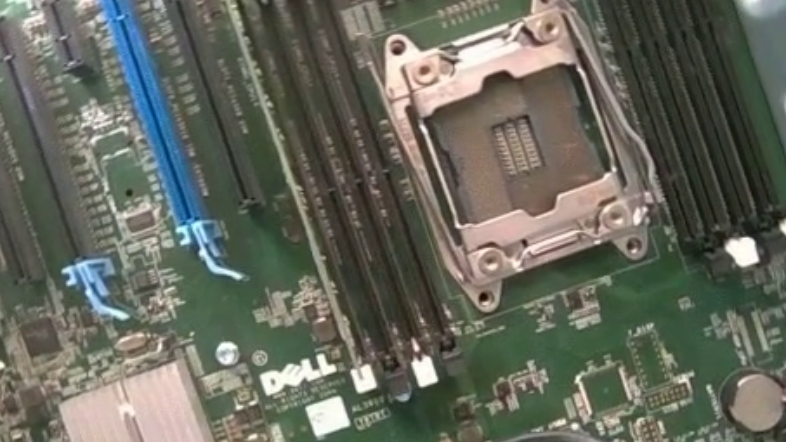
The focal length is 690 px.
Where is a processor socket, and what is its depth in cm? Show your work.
Location: (530, 163)
Endpoints: (483, 33), (563, 256)
Span in the image = √((563 − 483)² + (256 − 33)²) = 237 px
Physical span ≈ 8.3 cm
Depth = focal length × physical span ÷ span in the image = 690 × 8.3 ÷ 237 = 24.2 cm
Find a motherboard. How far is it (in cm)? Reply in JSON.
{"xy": [290, 172], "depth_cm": 23.6}
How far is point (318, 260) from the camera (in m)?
0.222
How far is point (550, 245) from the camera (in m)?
0.238
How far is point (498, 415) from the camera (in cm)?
24.5
